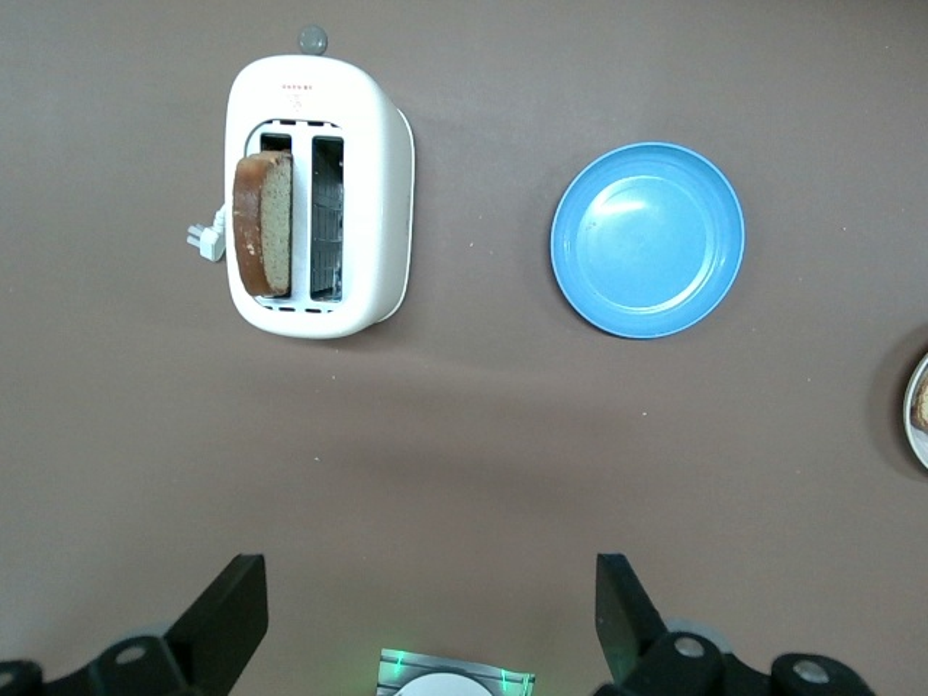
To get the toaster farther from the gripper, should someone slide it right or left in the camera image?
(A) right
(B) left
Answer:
B
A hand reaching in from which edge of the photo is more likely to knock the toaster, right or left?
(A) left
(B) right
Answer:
A
